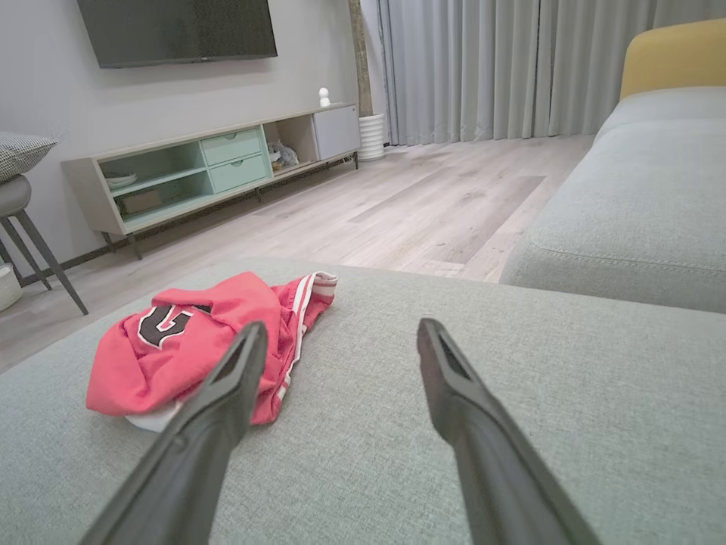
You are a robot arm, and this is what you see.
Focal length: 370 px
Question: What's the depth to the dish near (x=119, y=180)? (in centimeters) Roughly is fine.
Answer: 175 cm

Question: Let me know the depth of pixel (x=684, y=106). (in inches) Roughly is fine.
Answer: 56 in

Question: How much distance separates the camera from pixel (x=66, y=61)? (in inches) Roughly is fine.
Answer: 67 in

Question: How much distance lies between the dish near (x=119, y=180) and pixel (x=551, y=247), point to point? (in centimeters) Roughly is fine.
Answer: 193 cm

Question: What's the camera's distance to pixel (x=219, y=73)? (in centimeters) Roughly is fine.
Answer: 236 cm

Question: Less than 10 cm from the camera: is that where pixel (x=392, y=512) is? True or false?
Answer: false

